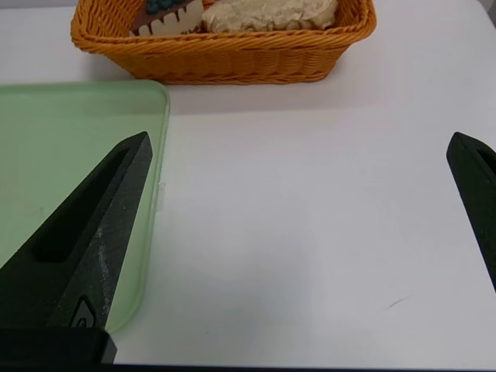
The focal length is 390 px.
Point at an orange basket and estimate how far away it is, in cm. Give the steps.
Pixel: (262, 57)
Edge pixels: (75, 14), (374, 14)
Size in the image = 374 - 75 = 299 px
Real size ≈ 31.6 cm
Depth = focal length · real size / size in the image = 390 · 31.6 / 299 = 41.2 cm
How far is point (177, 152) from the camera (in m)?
0.397
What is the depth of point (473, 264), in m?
0.322
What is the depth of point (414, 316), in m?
0.297
